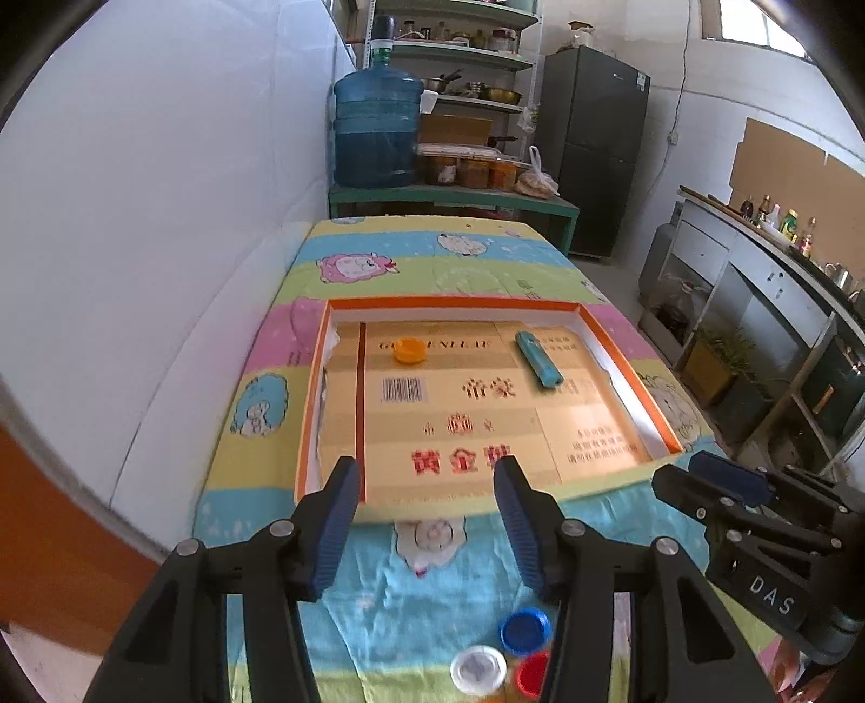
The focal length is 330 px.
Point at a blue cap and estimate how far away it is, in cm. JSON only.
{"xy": [525, 630], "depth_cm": 15.0}
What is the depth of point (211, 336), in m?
0.243
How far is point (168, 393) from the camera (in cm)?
17.8
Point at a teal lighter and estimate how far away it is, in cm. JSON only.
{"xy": [538, 360], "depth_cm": 31.0}
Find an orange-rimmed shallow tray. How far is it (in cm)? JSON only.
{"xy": [453, 303], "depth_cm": 35.6}
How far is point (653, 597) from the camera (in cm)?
5.0
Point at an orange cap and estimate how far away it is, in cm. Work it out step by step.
Location: (410, 350)
Endpoints: (392, 352), (425, 350)
Size in the image = √((425 - 392)² + (352 - 350)²) = 33 px
Actual size ≈ 3.1 cm
Distance = focal length · actual size / size in the image = 330 · 3.1 / 33 = 31.0 cm
